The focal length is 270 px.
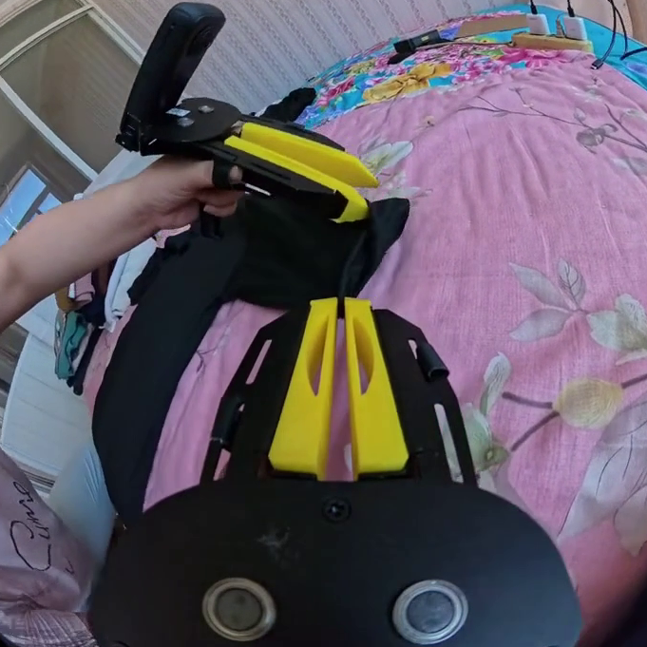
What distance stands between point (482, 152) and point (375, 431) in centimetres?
28.3

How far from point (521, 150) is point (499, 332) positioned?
0.19 meters

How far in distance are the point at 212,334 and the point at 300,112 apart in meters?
0.86

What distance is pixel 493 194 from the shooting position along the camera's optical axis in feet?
0.60

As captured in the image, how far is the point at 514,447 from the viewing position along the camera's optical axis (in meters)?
0.11

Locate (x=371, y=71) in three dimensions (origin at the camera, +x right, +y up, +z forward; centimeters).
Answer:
(14.5, 79.3, 59.8)

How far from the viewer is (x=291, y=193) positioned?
0.469 ft

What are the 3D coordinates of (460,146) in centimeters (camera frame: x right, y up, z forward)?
(14.7, 18.8, 22.2)

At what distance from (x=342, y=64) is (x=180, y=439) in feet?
5.44

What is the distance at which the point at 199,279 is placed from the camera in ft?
1.42

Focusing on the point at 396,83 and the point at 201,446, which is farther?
the point at 396,83

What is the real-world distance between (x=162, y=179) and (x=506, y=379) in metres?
0.25

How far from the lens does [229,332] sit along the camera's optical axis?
0.983 ft

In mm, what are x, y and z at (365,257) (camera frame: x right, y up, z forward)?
(29, 46, 180)

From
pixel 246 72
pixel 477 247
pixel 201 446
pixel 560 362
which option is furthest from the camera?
pixel 246 72

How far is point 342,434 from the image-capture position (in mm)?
167

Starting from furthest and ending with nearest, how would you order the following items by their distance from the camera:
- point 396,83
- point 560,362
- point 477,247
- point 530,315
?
point 396,83 > point 477,247 > point 530,315 > point 560,362

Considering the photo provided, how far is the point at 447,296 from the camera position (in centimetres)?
17.5

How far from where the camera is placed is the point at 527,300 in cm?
13.8

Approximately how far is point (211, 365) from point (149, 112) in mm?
249

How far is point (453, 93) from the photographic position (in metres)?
0.29

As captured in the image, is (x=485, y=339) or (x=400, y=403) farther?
(x=485, y=339)

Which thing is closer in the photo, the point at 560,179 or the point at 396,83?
the point at 560,179
